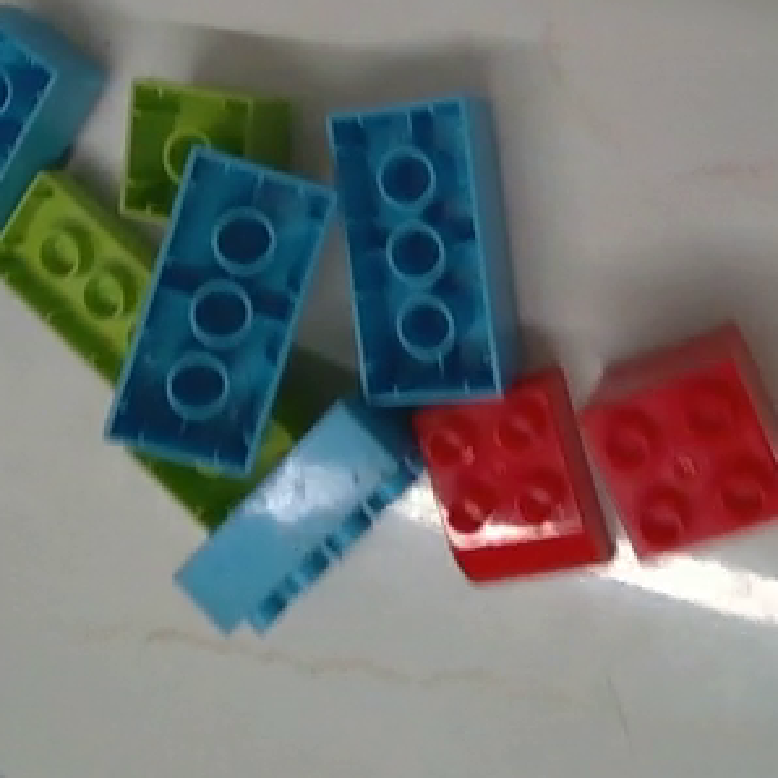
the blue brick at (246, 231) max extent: 6.5 centimetres.
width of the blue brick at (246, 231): 3.1 centimetres.
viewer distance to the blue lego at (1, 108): 24.8 centimetres.
